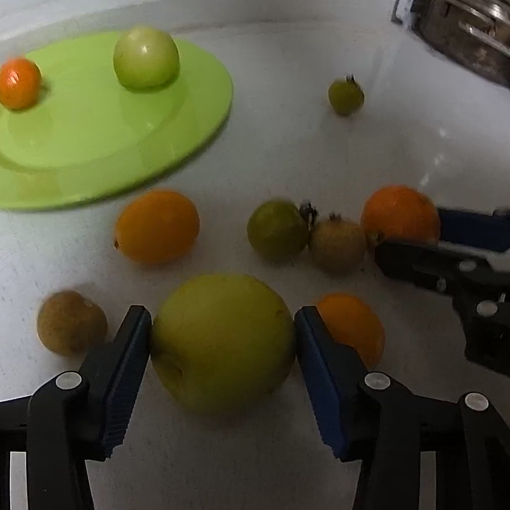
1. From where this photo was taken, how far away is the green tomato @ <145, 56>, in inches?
I'd estimate 8.6 in.
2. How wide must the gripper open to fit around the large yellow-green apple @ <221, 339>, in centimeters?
4.3 cm
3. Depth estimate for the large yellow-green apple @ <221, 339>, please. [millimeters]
The depth is 89 mm.
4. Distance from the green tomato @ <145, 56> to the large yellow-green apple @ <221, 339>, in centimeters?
Around 20.4 cm, point to point.
